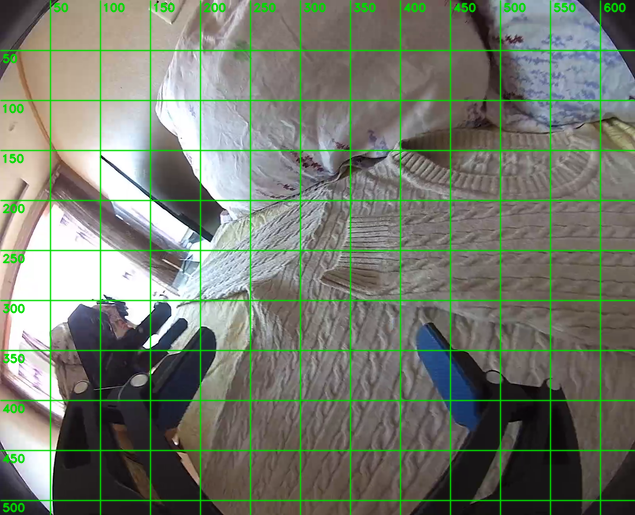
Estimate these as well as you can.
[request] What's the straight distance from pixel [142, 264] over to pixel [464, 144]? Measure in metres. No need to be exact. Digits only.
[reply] 3.29
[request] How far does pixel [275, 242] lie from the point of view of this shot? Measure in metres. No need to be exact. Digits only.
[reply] 0.33
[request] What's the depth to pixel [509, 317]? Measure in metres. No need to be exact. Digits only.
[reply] 0.11
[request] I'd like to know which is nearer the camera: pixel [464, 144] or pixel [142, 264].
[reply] pixel [464, 144]
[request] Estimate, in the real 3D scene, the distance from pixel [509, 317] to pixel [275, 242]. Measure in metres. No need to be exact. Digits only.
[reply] 0.29
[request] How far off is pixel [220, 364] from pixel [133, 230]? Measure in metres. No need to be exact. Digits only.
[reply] 3.10
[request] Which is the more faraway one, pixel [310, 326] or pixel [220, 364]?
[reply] pixel [220, 364]
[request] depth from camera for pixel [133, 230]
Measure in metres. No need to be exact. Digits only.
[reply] 2.42
